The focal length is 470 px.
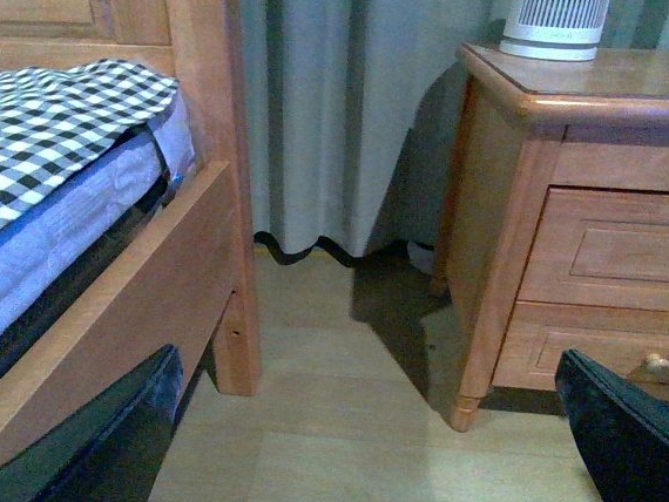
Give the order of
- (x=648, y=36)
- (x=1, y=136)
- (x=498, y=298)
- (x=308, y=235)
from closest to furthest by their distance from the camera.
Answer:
(x=1, y=136)
(x=498, y=298)
(x=648, y=36)
(x=308, y=235)

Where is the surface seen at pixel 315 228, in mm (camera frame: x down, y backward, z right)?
(-51, -1060, -44)

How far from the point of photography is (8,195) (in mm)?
259

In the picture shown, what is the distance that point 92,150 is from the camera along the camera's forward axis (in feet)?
1.07

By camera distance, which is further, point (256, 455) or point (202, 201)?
point (256, 455)

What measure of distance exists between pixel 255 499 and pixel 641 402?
0.60m

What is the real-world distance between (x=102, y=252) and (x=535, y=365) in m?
0.52

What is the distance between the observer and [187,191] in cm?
45.7

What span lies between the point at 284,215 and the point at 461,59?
470 millimetres

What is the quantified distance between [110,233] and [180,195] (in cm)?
10.7

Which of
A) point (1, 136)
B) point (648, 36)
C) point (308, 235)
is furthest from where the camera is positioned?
point (308, 235)

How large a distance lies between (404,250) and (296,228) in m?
0.28

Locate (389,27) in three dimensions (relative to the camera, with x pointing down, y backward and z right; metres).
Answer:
(-0.377, -0.803, 0.092)

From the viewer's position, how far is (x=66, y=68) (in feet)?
1.63

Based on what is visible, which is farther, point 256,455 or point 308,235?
point 308,235

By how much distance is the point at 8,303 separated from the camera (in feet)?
0.81

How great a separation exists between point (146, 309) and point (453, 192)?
573 millimetres

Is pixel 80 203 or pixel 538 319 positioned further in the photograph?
pixel 538 319

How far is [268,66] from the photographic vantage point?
0.88 meters

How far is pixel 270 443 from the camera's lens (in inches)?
25.77

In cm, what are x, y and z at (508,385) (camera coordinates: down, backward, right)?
(17.8, -61.8, 23.1)

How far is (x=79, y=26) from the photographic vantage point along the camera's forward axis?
481mm

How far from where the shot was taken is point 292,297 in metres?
0.95
